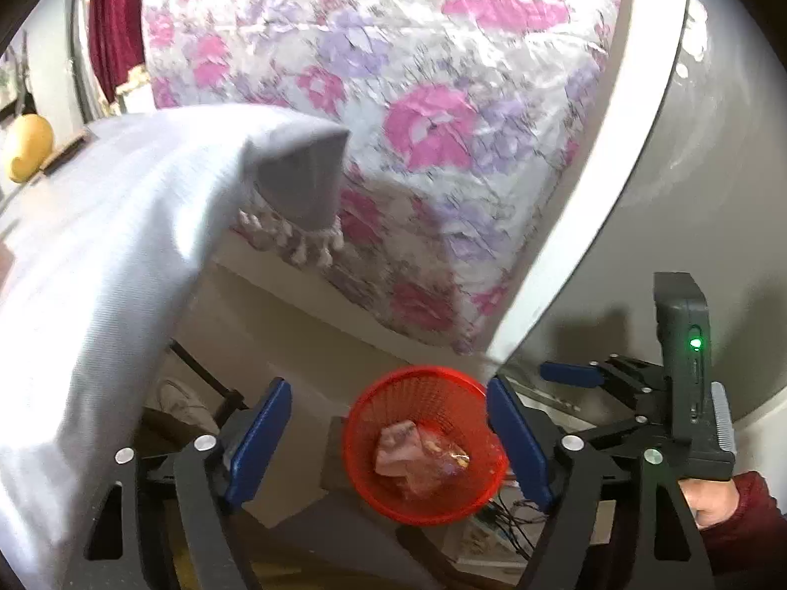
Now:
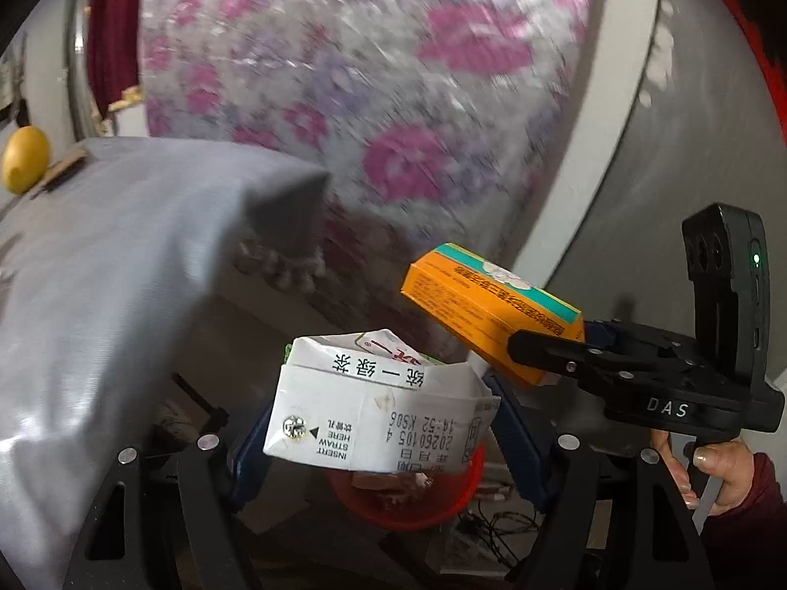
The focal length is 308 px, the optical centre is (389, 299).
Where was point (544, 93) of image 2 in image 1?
[583, 51]
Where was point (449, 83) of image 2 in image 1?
[478, 39]
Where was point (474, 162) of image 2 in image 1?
[509, 125]
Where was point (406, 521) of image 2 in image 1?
[427, 515]
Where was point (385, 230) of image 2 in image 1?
[409, 200]
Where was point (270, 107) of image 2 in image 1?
[282, 73]
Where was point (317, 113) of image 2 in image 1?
[332, 76]
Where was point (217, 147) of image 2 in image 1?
[220, 109]
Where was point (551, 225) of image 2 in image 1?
[587, 198]
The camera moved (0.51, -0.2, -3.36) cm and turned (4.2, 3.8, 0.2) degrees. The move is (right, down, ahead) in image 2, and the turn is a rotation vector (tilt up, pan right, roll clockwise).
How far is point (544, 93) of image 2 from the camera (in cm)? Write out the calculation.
Match in image 1: (583, 51)
Lens distortion: too large to triangulate
Depth by eye: about 20.8 cm
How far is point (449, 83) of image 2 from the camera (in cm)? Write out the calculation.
Match in image 1: (478, 39)
Lens distortion: too large to triangulate
Depth by eye: about 24.4 cm
